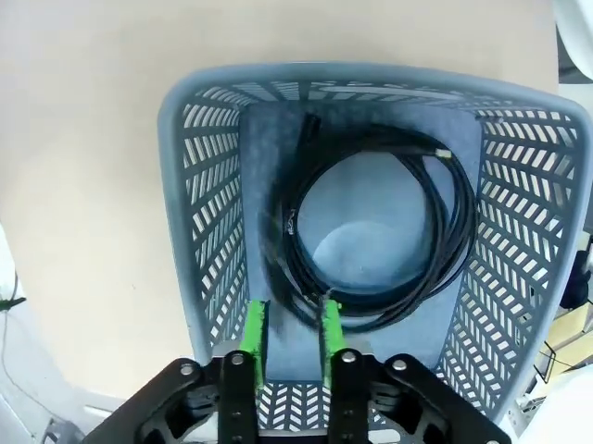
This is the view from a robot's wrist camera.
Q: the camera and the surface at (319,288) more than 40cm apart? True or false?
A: False
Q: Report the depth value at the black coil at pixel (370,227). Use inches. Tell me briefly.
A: From the viewpoint of this photo, the black coil at pixel (370,227) is 10.8in away.
